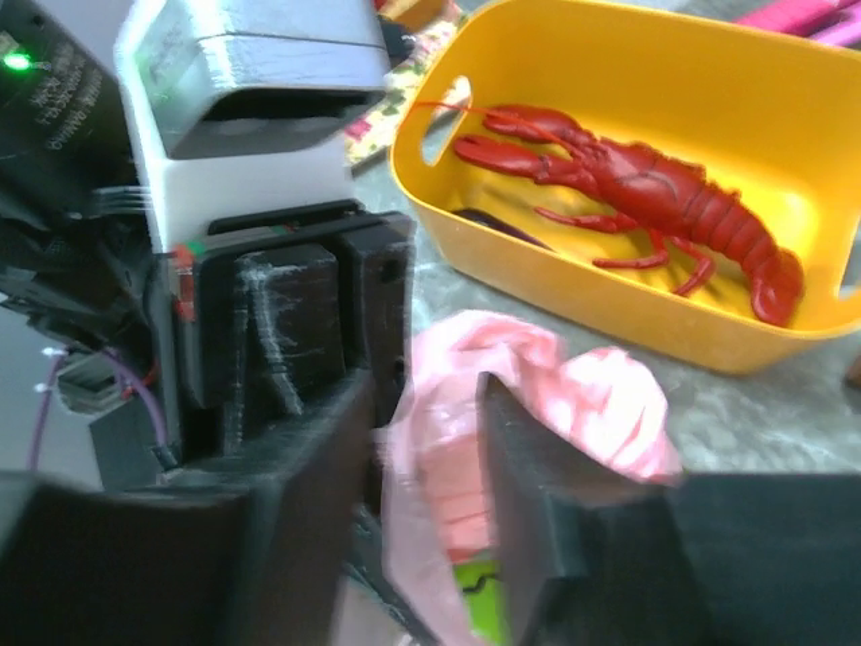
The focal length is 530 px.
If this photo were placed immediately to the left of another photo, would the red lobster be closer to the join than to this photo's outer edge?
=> yes
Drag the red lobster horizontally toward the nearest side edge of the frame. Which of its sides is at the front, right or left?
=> right
